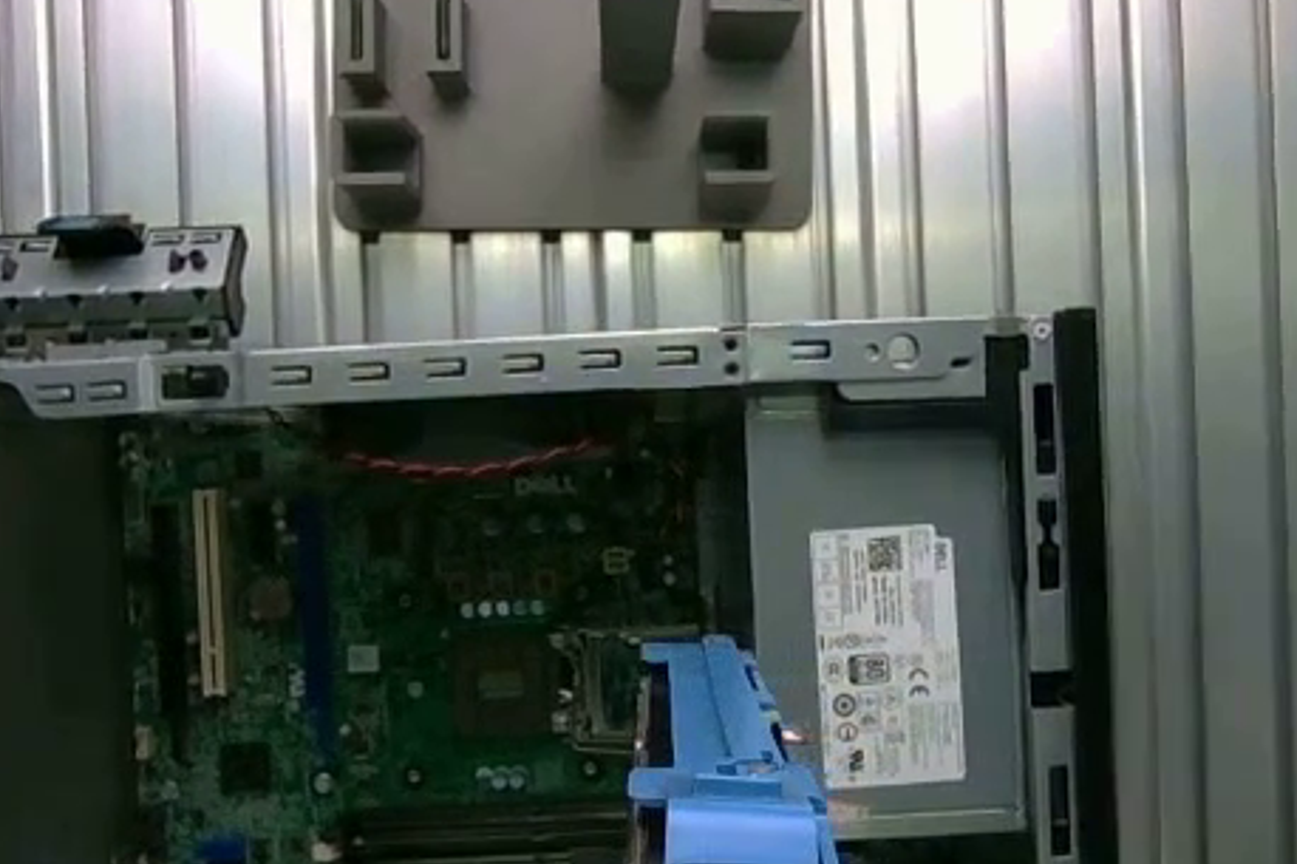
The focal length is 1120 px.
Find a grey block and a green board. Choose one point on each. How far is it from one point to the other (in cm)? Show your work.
Grey block: pixel (573, 32), depth ≈ 48.1 cm
Green board: pixel (392, 681), depth ≈ 47.1 cm
Difference across the image ≈ 28.7 cm
Depth difference = 48.1 - 47.1 = 1.0 cm
Straight-line distance = √(difference across the image² + depth difference²) = √(28.7² + 1.0²) = 28.7 cm
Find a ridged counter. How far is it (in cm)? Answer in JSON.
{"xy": [1272, 199], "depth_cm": 49.6}
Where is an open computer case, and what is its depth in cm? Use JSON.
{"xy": [508, 364], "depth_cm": 31.7}
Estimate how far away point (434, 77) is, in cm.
46.5
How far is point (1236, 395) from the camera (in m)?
0.495
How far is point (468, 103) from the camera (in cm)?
48.1
